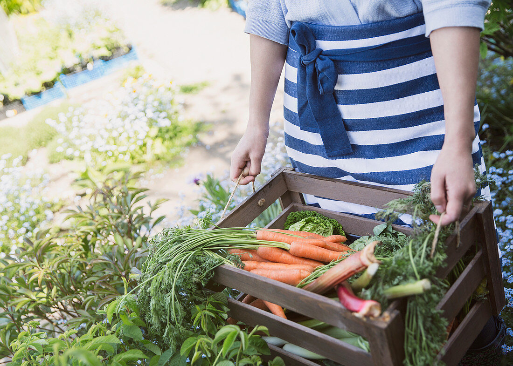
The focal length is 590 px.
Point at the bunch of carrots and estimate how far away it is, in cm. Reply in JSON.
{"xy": [306, 264], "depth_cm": 132.2}
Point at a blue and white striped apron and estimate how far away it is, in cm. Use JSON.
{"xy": [365, 106], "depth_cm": 132.2}
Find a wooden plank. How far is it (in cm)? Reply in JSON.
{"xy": [295, 299], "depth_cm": 109.5}
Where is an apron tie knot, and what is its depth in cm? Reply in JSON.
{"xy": [318, 93], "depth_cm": 135.6}
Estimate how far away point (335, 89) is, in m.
1.349
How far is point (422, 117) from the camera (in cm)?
128.6
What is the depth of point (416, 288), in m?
0.982
